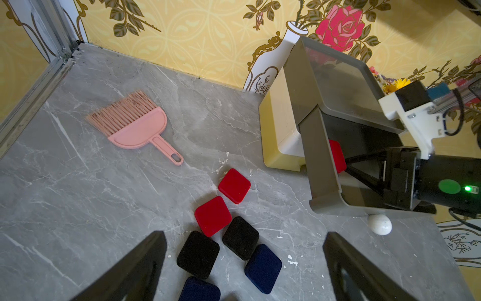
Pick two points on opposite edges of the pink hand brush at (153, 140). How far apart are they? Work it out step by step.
Real size ≈ 19.1 cm
Edges: (112, 103), (180, 164)
Size in the image = √((180 − 112)² + (164 − 103)²) = 91 px
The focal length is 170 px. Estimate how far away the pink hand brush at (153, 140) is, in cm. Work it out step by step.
Distance from the camera = focal length × real size / size in the image = 170 × 19.1 / 91 = 35.7 cm
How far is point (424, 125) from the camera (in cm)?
21.6
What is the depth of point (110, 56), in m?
0.423
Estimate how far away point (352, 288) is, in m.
0.078
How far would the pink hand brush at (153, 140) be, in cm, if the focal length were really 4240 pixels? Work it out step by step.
Distance from the camera = focal length × real size / size in the image = 4240 × 19.1 / 91 = 889.9 cm
